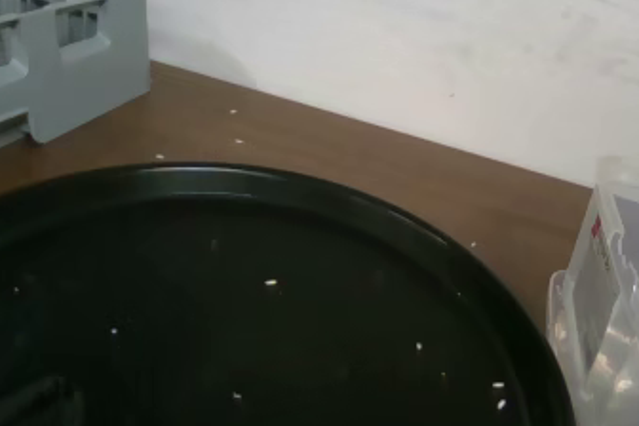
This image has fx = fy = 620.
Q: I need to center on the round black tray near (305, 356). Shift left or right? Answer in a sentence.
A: To line up with the round black tray, the gripper must shift left.
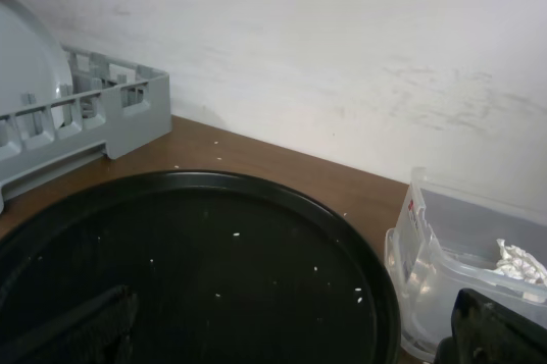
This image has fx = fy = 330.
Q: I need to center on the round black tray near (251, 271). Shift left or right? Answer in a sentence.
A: To line up with the round black tray, the gripper must shift left.
